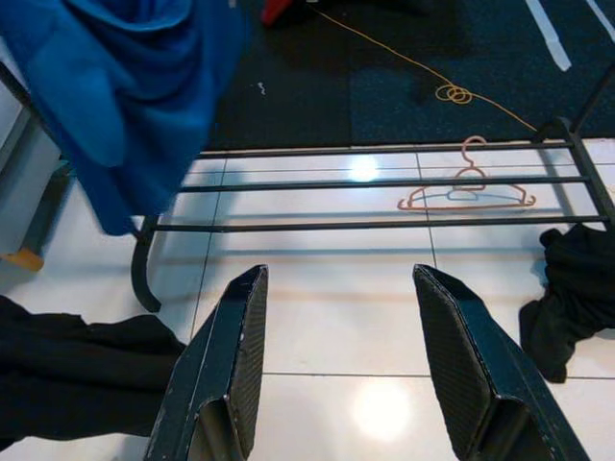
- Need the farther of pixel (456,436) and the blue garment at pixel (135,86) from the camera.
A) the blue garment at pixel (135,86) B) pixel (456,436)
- A
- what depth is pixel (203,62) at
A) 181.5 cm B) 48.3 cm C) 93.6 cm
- B
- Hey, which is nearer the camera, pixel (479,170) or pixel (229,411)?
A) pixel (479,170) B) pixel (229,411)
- B
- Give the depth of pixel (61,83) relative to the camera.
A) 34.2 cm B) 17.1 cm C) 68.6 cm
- A
